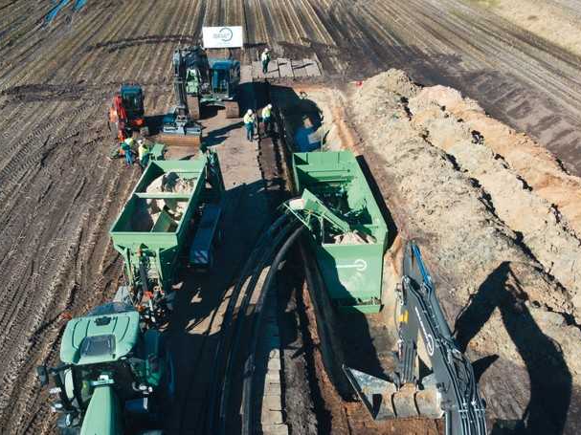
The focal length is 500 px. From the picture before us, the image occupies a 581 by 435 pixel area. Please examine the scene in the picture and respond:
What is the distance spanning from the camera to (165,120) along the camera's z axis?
20.3 metres

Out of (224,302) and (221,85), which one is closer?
(224,302)

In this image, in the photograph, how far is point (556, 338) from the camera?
10.3m

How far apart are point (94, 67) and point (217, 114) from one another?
32.2 ft

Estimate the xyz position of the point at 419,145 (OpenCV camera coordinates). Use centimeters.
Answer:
(457, -254, 1775)

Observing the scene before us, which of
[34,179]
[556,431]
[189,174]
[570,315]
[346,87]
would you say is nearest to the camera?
[556,431]

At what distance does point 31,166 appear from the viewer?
58.4 ft

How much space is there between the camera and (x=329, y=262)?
43.2 ft

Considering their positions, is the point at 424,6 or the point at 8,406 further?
the point at 424,6

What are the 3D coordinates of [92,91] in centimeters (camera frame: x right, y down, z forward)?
(-978, -623, 2477)

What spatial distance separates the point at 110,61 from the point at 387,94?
1628 cm

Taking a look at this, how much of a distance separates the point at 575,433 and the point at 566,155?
1301 cm

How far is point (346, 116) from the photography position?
896 inches

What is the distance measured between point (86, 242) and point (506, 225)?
11794 mm

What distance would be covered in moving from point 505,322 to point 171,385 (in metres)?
7.12

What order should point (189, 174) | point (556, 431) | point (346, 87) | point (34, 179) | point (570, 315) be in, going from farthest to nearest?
1. point (346, 87)
2. point (34, 179)
3. point (189, 174)
4. point (570, 315)
5. point (556, 431)

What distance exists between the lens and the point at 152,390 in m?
7.91

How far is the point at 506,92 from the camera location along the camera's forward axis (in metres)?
24.3

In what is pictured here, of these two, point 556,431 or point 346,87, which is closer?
point 556,431

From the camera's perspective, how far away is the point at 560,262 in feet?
40.2

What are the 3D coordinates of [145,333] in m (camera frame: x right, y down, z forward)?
(-2.56, 2.05, 8.90)

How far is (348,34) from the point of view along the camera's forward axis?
112ft

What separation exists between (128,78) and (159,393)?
21.8 metres
